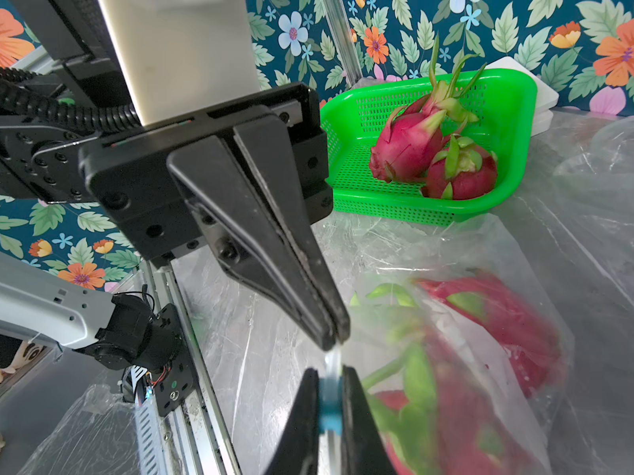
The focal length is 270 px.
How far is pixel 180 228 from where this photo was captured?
0.386 ft

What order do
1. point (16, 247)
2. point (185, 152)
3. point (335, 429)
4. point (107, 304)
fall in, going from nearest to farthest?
point (335, 429) < point (185, 152) < point (107, 304) < point (16, 247)

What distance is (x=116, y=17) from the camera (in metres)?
0.080

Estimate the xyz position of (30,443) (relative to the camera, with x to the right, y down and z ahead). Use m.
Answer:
(-0.547, 0.367, 0.532)

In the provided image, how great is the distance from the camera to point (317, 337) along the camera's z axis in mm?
82

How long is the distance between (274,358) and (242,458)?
0.118m

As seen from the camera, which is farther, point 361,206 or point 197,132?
point 361,206

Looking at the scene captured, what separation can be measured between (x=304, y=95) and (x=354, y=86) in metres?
0.767

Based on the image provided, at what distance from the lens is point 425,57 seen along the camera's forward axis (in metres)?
0.595

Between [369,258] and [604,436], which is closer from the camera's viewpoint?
[604,436]

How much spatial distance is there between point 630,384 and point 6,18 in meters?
0.915

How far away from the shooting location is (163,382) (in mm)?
465

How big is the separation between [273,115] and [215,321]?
18.88 inches

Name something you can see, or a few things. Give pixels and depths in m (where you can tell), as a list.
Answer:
- clear bag (514,255)
- blue slider (329,405): 0.077 m
- green basket (383,202): 0.380 m

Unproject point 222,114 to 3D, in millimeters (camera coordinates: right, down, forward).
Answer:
(-39, -48, 110)

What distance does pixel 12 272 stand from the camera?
1.041 feet

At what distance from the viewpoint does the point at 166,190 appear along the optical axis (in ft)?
0.330

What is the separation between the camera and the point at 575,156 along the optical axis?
0.382 m
